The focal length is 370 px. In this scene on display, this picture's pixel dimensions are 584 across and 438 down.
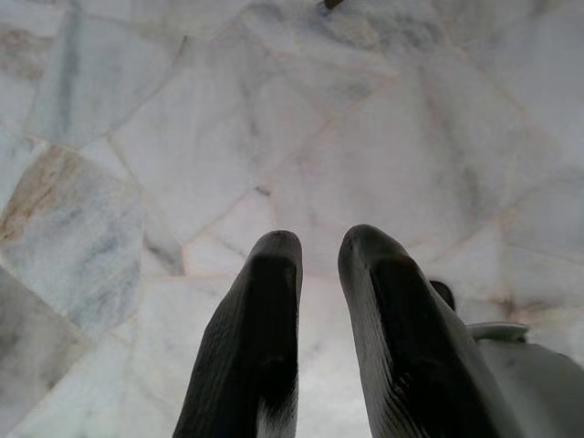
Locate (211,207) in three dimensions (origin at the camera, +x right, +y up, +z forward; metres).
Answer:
(-0.165, 0.024, 0.745)

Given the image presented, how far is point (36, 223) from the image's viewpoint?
86.9 cm

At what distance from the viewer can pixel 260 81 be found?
743 mm

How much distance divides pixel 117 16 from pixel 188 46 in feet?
0.71

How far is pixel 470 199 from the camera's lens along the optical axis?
2.060 feet

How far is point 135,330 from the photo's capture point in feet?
2.51

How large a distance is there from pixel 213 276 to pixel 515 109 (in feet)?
2.04

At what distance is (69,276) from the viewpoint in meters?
0.82

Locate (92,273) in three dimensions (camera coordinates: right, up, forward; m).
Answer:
(-0.440, -0.117, 0.808)

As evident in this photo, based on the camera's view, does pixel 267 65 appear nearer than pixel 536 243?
No

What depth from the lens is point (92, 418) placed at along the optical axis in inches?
30.50

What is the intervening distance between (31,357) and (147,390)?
312 mm

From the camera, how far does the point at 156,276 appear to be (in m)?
0.76

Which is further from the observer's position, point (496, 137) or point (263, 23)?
point (263, 23)

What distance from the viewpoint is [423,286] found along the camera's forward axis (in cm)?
6.9

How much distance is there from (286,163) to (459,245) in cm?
34.1

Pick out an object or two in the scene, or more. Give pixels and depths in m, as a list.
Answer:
- pale marble floor [183,137]: 0.787 m

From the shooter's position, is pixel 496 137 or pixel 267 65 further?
pixel 267 65
